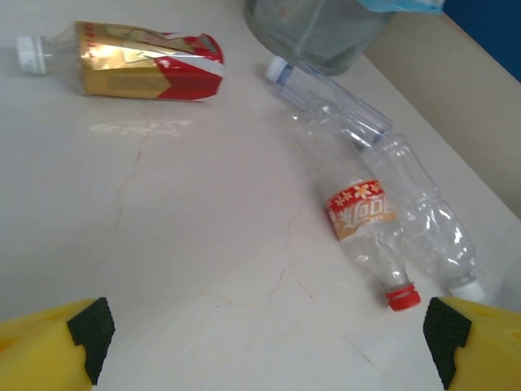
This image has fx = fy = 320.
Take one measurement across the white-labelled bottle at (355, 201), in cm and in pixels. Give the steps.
True size ≈ 24.5 cm
Edges: (315, 107), (402, 309)
Apparent size = √((402 - 315)² + (309 - 107)²) = 220 px
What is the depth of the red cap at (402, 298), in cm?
29.9
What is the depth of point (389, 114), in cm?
54.6
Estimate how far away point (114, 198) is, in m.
0.277
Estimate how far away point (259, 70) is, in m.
0.461
